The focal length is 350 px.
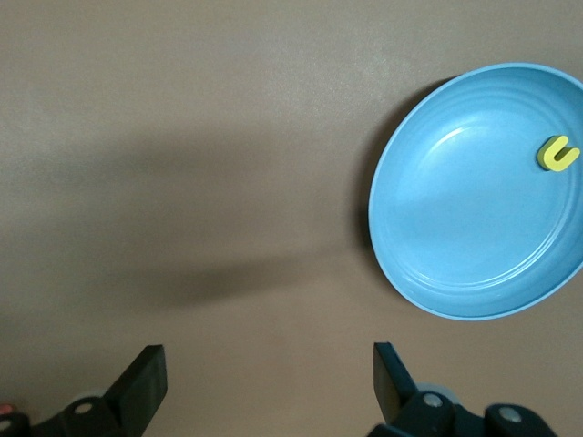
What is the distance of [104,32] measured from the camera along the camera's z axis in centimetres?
23.3

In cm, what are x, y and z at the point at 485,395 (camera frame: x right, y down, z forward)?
(18.9, 17.3, 34.3)

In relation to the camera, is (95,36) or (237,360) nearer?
(95,36)

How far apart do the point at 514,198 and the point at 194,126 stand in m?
0.259

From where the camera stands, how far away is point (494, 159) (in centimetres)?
27.6

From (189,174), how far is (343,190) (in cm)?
11.8

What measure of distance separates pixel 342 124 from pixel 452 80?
0.256 feet

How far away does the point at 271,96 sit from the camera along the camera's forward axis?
0.830 ft

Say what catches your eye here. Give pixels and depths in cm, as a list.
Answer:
- blue plate (473, 219): 28.8 cm

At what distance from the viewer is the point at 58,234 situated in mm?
265

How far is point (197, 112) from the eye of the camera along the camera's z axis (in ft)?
0.824

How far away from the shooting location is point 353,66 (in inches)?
9.92

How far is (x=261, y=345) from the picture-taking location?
12.10 inches

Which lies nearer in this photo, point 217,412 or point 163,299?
point 163,299

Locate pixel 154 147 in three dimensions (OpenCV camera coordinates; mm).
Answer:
(-101, -52, 255)

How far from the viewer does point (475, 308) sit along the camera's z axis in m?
0.293

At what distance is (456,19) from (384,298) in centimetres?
22.2

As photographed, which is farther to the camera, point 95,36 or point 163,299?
point 163,299
